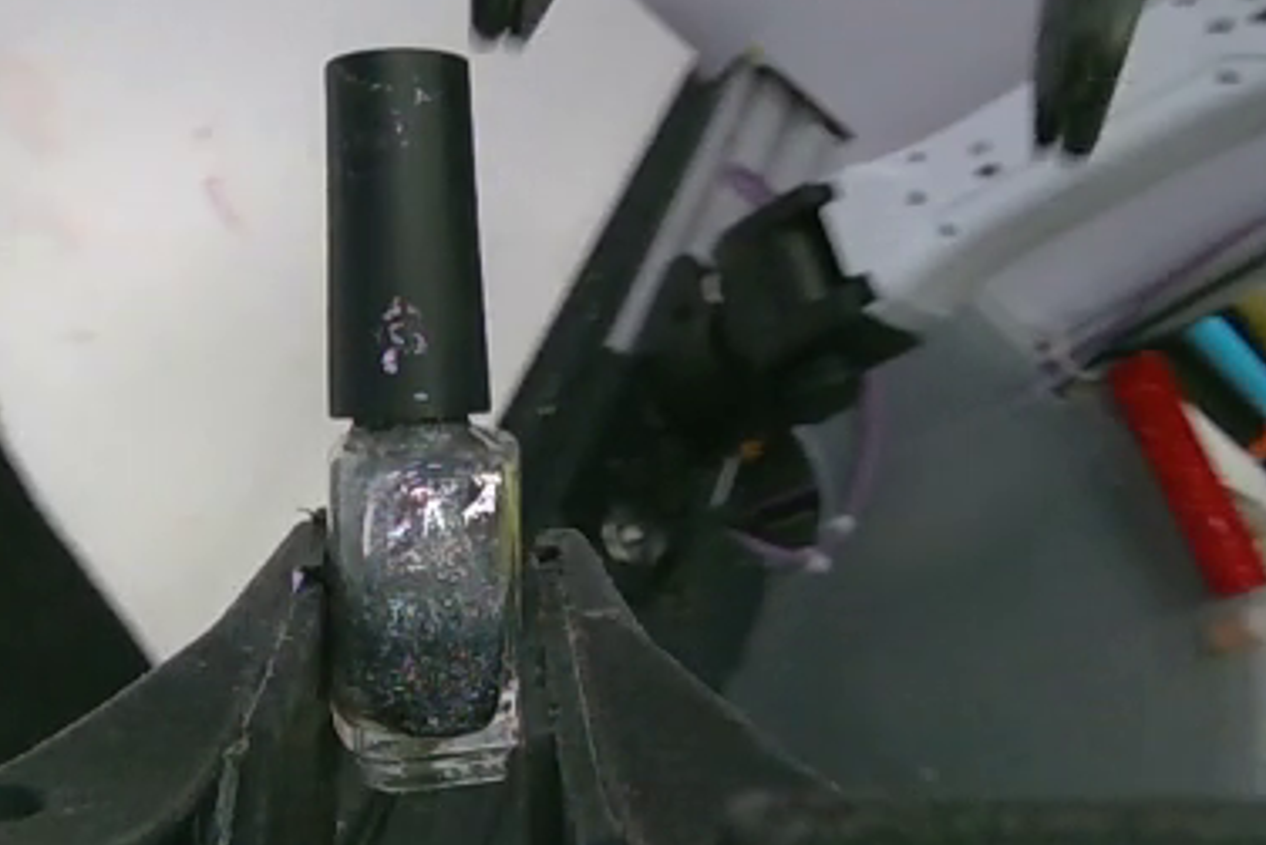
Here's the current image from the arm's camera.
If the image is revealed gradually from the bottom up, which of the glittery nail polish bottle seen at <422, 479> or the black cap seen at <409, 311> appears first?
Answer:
the glittery nail polish bottle
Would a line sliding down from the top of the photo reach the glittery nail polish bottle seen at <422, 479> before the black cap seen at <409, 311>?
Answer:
no
